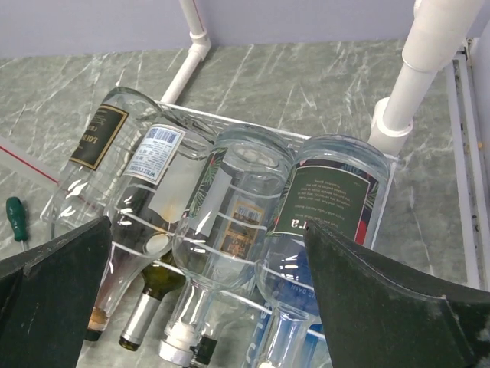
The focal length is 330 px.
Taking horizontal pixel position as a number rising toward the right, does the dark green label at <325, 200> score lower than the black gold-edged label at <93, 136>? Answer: no
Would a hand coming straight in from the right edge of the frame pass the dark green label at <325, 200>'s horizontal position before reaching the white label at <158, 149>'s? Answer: yes
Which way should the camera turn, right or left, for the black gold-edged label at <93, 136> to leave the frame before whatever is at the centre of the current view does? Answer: right
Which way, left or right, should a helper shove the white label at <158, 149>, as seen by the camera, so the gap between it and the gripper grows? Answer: left
